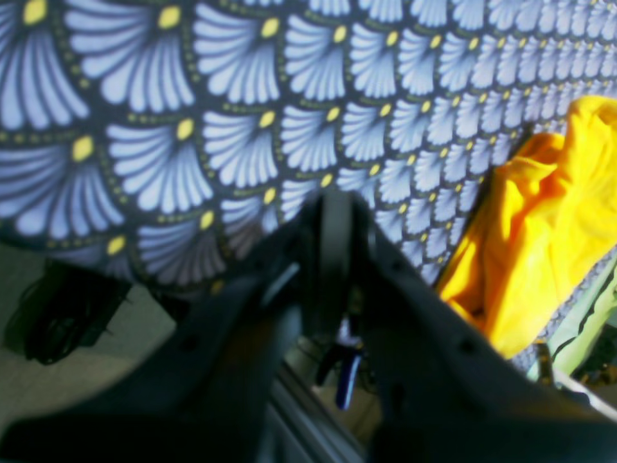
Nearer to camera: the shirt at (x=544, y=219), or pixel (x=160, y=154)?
Pixel (x=160, y=154)
